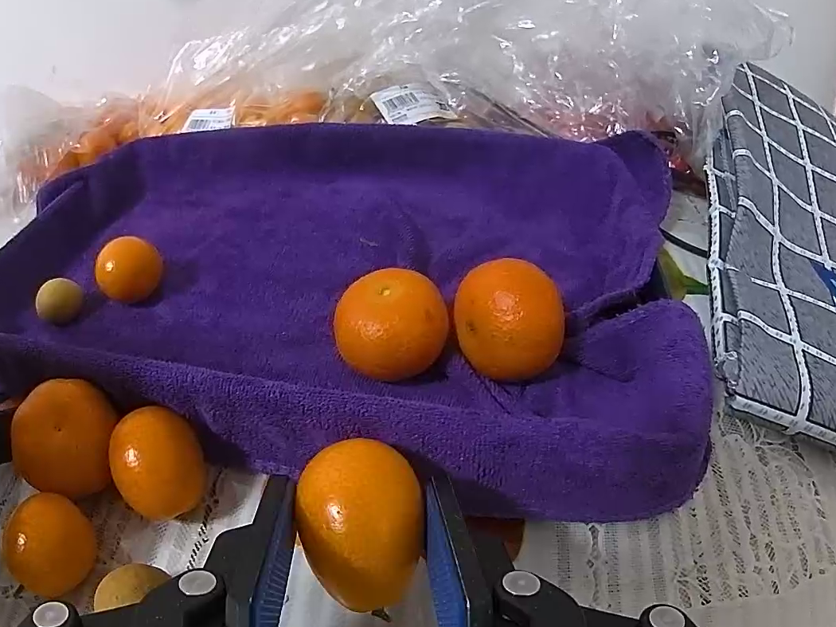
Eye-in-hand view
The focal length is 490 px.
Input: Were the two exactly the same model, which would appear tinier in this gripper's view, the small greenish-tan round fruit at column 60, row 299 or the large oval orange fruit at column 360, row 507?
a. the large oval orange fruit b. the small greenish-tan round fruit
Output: b.
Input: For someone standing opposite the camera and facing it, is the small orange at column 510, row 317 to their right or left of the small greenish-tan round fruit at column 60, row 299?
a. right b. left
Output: b.
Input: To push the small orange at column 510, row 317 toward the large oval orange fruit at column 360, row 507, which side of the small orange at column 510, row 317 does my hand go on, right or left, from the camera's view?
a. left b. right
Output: b.
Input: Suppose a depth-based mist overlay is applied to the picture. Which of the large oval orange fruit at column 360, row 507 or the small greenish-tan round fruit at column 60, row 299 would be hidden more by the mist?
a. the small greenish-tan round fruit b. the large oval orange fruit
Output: a.
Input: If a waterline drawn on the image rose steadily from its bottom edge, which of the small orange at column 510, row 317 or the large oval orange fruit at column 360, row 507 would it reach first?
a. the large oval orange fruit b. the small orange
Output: a.
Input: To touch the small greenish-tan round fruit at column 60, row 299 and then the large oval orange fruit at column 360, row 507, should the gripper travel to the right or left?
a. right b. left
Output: a.
